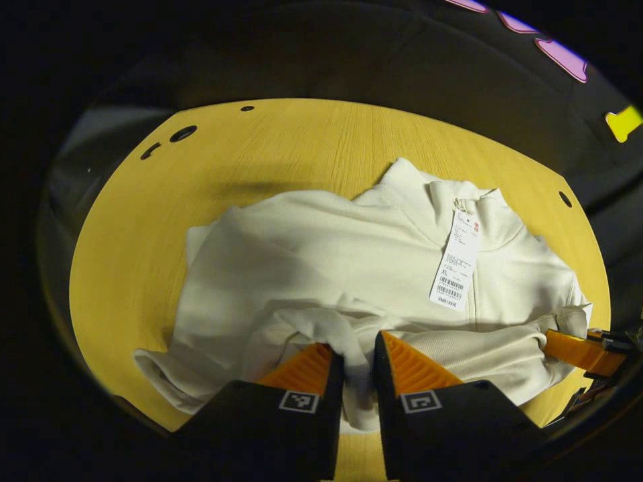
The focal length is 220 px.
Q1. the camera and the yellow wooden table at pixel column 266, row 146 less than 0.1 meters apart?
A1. no

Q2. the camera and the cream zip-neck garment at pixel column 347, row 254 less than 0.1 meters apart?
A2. no

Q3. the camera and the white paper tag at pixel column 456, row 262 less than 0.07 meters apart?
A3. no

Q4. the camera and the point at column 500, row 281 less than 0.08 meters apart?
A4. no

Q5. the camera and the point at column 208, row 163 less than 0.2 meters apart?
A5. no

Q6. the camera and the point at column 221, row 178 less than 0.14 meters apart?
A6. no

